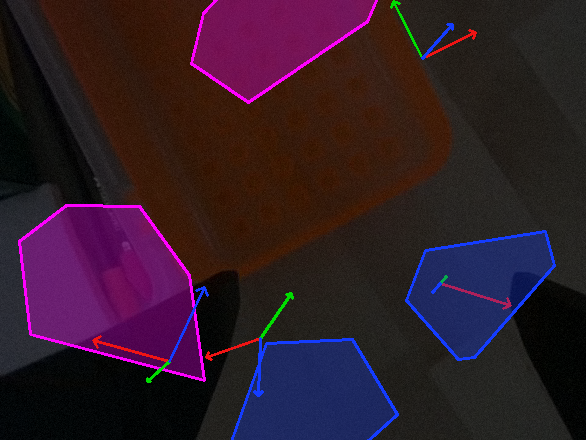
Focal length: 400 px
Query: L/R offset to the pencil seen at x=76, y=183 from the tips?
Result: left: 143 mm
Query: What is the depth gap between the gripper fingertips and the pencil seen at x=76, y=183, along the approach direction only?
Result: 90 mm
